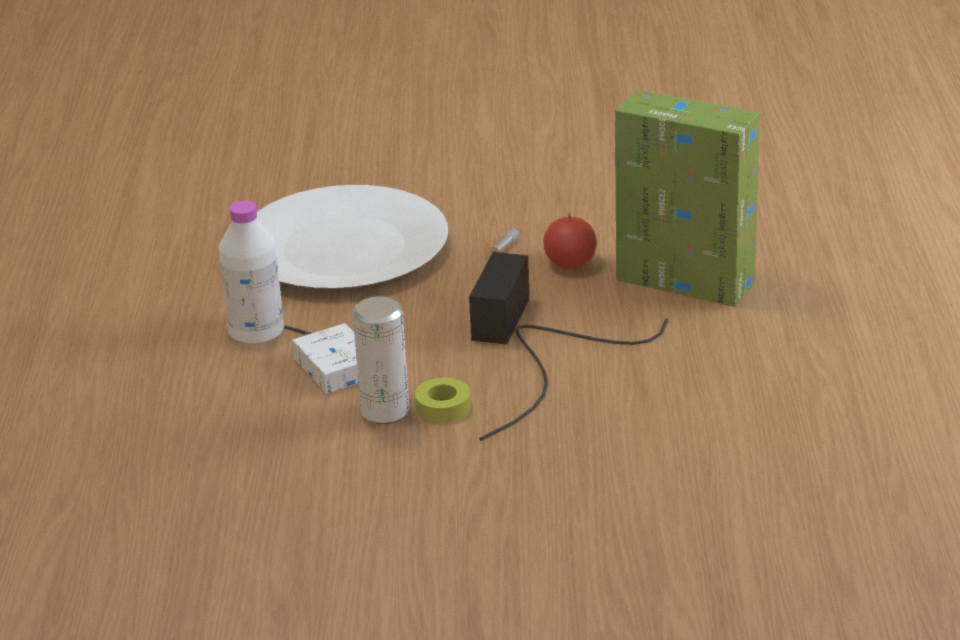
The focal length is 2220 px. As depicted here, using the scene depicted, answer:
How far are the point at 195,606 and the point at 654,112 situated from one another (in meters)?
0.79

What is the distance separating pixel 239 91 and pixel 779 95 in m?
0.76

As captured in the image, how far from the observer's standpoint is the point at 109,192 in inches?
113.51

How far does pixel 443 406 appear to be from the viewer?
2.39 meters

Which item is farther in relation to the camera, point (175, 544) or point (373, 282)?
point (373, 282)

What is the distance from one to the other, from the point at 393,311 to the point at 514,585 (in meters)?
0.35

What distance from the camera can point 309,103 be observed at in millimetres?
3087

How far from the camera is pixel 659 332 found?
8.293 feet

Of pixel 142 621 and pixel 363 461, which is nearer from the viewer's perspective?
pixel 142 621

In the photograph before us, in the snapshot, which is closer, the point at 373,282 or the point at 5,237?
the point at 373,282

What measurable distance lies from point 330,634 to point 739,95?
48.76 inches

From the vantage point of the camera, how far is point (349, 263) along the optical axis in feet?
8.83

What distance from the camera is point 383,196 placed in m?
2.81

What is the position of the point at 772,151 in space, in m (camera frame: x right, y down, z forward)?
(0.384, -0.221, 2.908)

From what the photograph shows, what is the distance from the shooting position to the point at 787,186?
282.3cm

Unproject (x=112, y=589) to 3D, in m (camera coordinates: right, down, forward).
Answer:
(-0.359, 0.264, 2.169)

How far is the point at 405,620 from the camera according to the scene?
6.923ft
